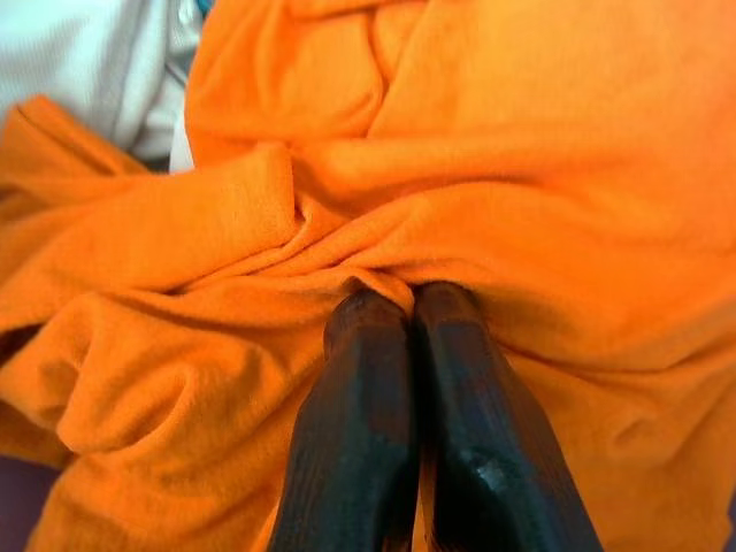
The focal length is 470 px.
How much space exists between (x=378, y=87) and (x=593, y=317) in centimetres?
7.0

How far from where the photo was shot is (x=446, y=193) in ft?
0.30

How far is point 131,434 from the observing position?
0.09m

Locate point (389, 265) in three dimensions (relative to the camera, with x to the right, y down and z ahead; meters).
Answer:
(0.004, -0.002, 0.092)

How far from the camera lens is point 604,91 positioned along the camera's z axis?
9.2 cm

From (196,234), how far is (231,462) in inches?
1.85

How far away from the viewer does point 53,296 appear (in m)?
0.10

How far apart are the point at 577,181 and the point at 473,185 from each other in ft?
0.07

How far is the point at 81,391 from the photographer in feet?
0.28

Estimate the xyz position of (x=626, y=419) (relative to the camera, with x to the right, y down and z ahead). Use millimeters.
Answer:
(52, 29, 93)

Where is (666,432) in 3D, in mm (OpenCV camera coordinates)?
(62, 33, 96)

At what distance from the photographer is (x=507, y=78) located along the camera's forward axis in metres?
0.10

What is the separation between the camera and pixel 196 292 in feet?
0.31

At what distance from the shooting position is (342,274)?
9.1 cm

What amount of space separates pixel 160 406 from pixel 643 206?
0.10 m

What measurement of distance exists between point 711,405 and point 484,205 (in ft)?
0.21

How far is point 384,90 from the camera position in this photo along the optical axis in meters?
0.11

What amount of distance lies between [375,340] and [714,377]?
74 mm
